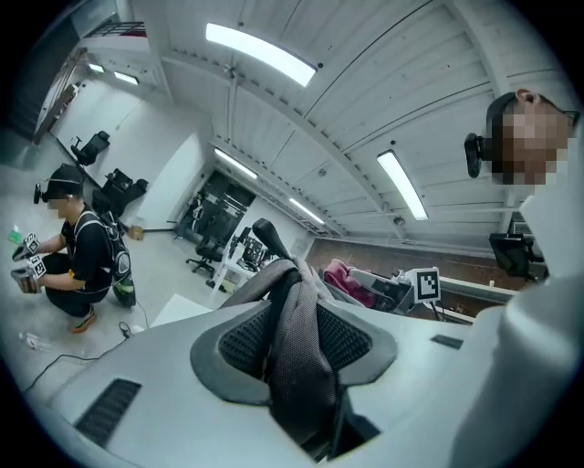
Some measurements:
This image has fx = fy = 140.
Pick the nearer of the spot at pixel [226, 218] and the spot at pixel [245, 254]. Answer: the spot at pixel [245, 254]
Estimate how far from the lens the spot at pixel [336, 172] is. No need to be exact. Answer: 2.4 m
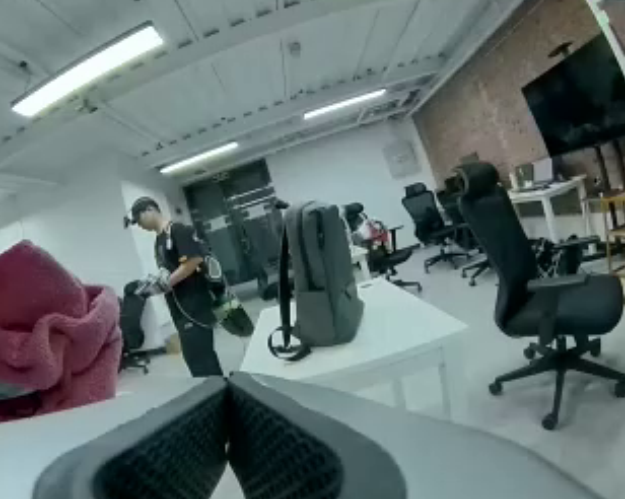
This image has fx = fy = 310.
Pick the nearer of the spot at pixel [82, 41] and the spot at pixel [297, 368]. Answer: the spot at pixel [297, 368]
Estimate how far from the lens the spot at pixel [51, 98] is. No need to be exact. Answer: 1.5 m
